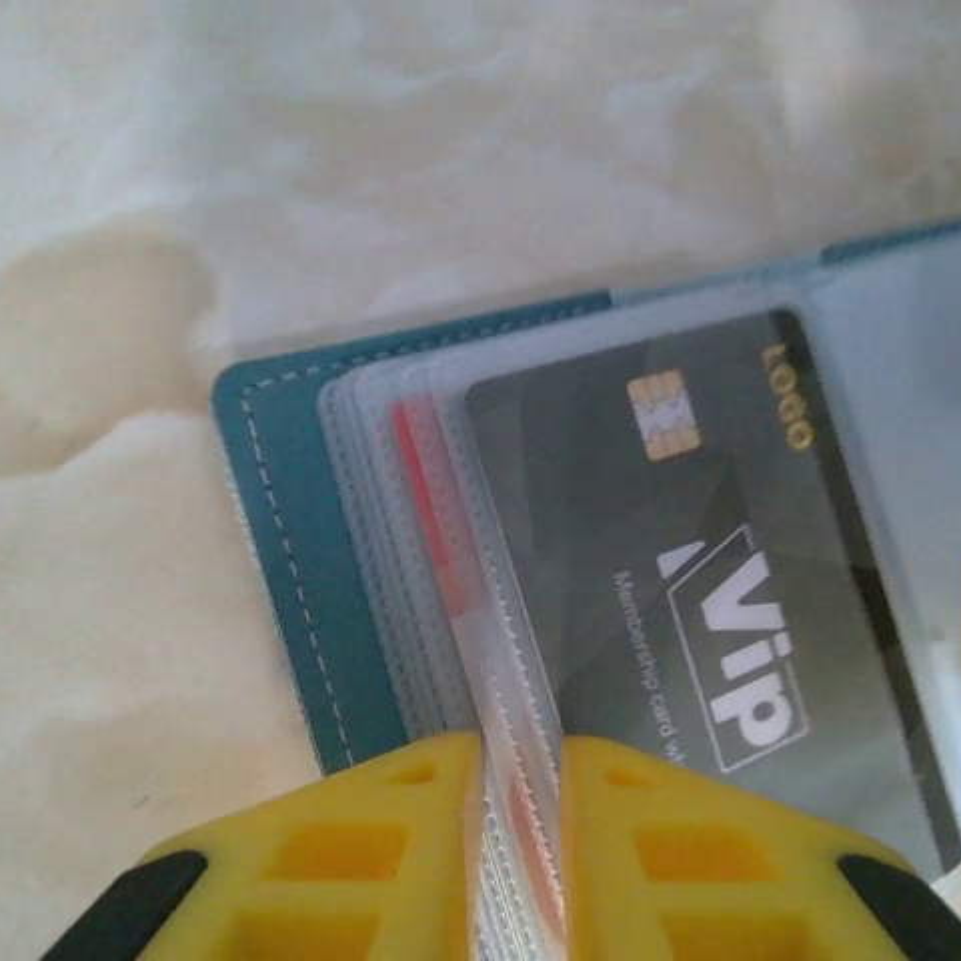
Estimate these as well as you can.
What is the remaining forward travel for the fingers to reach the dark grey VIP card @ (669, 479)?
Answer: To be level with the dark grey VIP card, the gripper must still advance 25mm.
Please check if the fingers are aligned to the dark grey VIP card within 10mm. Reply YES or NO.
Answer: NO
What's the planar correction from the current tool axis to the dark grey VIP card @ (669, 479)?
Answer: To center the dark grey VIP card @ (669, 479) on the tool axis, the gripper moves 19mm right and 27mm up.
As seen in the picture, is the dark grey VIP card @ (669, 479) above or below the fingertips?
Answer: In the picture, the dark grey VIP card @ (669, 479) is above the fingertips.
